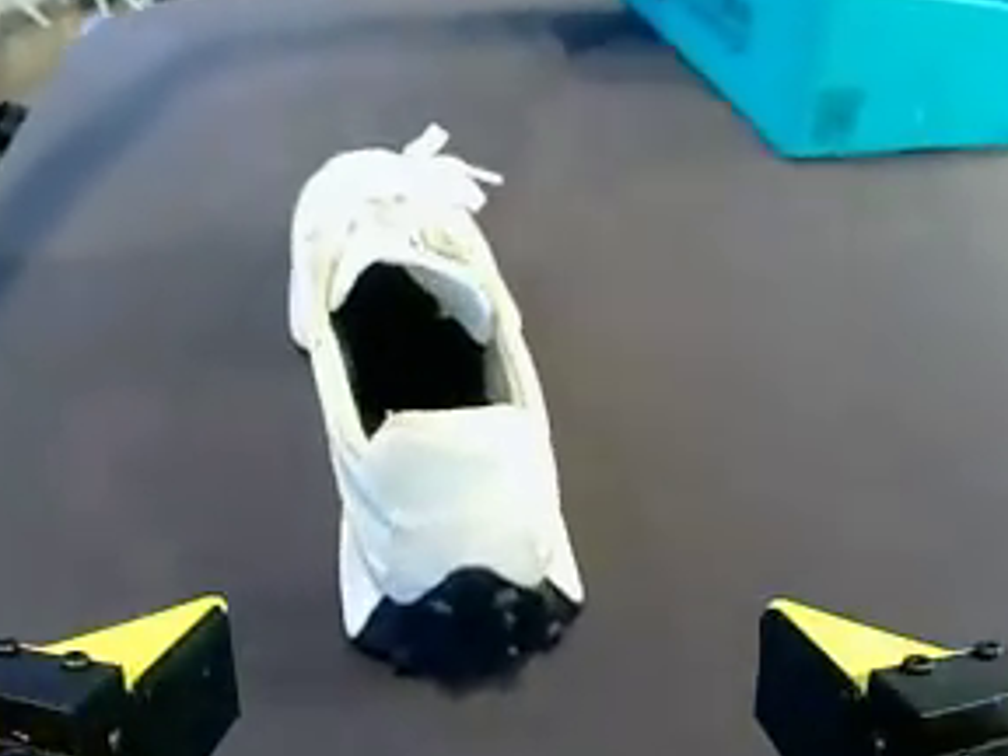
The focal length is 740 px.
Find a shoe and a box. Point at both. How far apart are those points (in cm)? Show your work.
Shoe: at (463, 586), depth ≈ 20.9 cm
Box: at (859, 36), depth ≈ 43.6 cm
Gap across the image ≈ 38.6 cm
Depth gap = 43.6 - 20.9 = 22.7 cm
Total distance = sqrt(gap across the image^2 + depth gap^2) = sqrt(38.6^2 + 22.7^2) = 44.8 cm
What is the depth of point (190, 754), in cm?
9.5
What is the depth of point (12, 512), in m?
0.304
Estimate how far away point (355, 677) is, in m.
0.259
